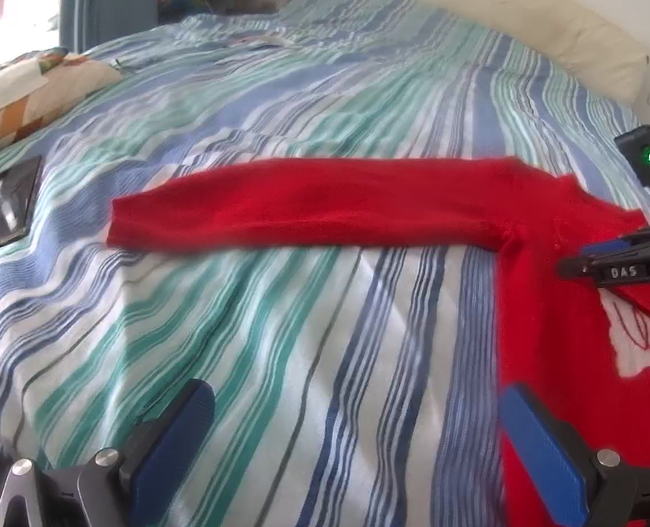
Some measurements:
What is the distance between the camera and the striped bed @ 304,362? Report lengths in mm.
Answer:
168
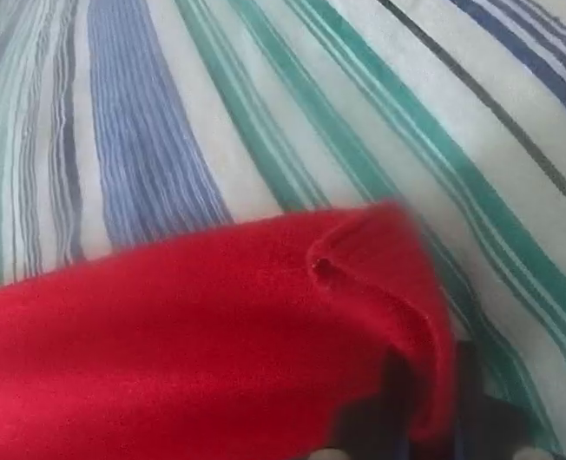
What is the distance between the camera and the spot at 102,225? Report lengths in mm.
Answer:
200
